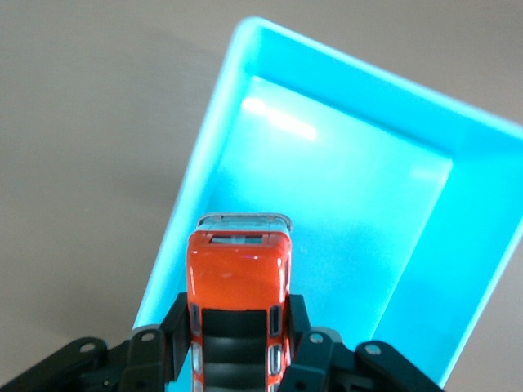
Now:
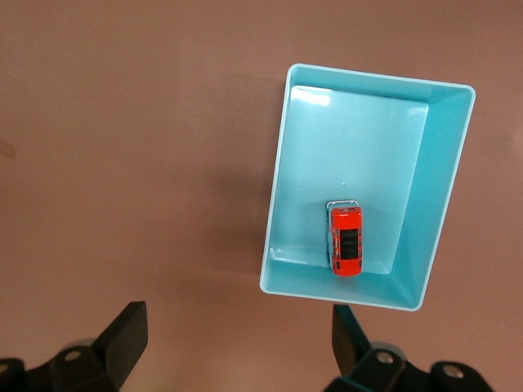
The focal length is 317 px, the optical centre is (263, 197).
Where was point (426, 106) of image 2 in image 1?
[450, 161]
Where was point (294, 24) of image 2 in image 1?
out of view
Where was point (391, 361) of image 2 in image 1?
on the gripper
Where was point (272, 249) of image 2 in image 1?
hidden
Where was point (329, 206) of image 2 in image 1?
hidden
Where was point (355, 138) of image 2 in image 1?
[333, 182]
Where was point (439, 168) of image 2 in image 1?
[457, 265]
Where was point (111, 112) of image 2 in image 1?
out of view
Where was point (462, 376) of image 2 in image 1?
on the gripper
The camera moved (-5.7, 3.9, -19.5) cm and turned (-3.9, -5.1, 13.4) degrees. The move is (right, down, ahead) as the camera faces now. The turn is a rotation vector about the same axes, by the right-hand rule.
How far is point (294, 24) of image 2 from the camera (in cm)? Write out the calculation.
In image 1: out of view, so can't triangulate
Estimated depth ~ 47.5 cm
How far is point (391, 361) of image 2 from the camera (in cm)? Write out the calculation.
In image 1: it moves with the camera, so can't triangulate
Estimated depth ~ 10.2 cm
